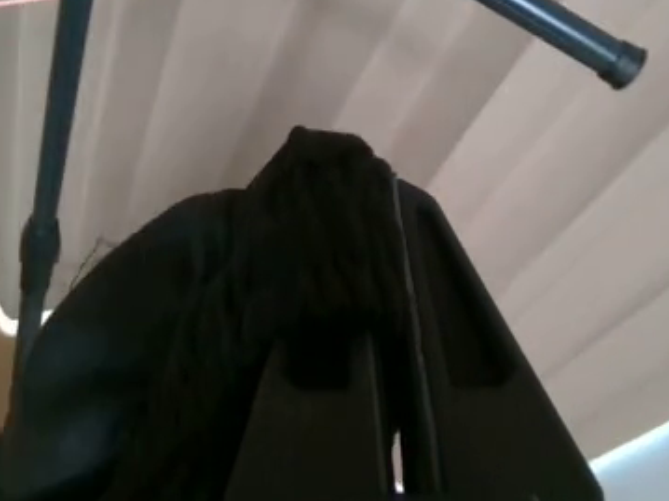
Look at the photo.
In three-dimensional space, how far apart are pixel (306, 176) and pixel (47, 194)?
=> 17.8 in
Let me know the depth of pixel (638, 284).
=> 35.2 in
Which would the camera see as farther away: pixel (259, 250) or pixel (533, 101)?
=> pixel (533, 101)
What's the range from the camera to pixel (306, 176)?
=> 4.0 in
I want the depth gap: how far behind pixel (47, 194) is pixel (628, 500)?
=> 23.7 in
